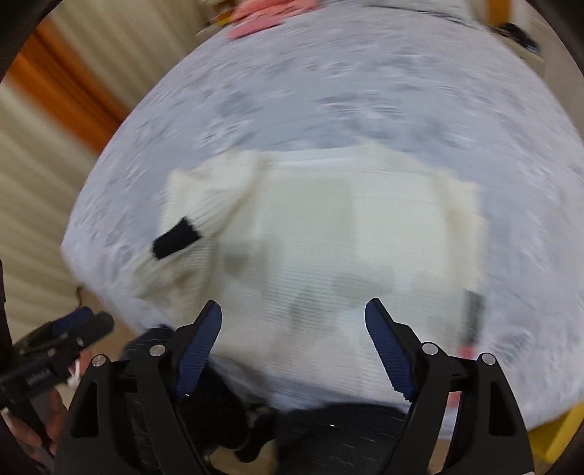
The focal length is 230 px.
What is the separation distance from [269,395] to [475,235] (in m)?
0.299

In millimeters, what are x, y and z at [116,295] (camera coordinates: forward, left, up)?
(317, 328, -91)

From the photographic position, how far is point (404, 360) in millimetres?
69

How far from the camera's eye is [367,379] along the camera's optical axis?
18.6 cm

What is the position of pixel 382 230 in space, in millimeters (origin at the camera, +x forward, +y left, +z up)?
(237, -99, 18)

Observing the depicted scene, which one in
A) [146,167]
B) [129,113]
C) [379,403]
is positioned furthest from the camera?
[129,113]

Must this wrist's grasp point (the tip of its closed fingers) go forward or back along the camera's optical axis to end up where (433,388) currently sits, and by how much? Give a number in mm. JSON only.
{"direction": "back", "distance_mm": 78}

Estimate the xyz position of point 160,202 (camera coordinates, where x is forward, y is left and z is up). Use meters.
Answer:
(0.352, 0.240, 0.078)

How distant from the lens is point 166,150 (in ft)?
1.341

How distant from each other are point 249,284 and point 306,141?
0.216 m

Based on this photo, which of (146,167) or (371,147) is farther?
(146,167)

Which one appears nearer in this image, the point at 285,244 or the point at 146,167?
the point at 285,244

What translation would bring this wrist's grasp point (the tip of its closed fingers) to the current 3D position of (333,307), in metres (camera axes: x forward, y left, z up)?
(0.092, -0.039, -0.026)

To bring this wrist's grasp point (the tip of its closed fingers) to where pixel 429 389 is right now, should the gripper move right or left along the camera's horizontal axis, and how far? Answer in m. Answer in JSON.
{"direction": "right", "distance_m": 0.042}

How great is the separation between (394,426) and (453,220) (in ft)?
0.766

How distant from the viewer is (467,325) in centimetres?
17.6

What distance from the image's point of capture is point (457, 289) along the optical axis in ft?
0.630

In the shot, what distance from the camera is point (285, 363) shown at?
0.214 meters

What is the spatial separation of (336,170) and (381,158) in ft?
0.214

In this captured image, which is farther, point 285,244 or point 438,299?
point 285,244

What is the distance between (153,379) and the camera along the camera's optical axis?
0.055m

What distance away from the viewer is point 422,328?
0.625 feet

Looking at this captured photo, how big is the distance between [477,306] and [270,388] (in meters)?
0.245

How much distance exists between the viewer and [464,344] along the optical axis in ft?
0.557

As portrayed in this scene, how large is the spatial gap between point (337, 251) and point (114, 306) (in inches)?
15.89

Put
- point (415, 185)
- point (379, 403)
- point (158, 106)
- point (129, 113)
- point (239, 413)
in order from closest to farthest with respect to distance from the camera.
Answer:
point (379, 403) → point (239, 413) → point (415, 185) → point (158, 106) → point (129, 113)

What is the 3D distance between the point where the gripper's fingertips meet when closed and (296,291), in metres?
0.108
